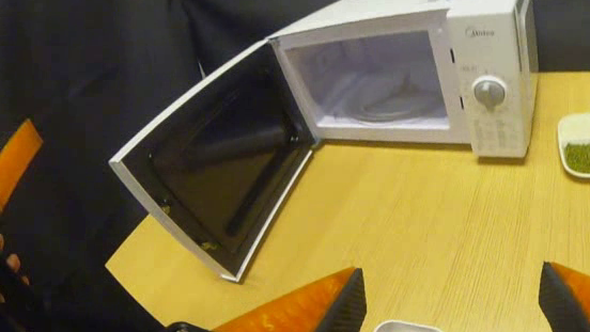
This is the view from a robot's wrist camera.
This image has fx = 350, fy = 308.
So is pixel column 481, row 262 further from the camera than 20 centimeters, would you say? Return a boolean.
true
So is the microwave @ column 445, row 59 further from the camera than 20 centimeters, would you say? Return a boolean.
true
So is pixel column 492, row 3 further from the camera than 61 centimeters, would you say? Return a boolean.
false
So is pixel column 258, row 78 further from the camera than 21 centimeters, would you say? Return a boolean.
true
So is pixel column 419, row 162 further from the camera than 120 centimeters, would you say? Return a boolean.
false
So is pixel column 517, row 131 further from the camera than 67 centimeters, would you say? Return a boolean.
false
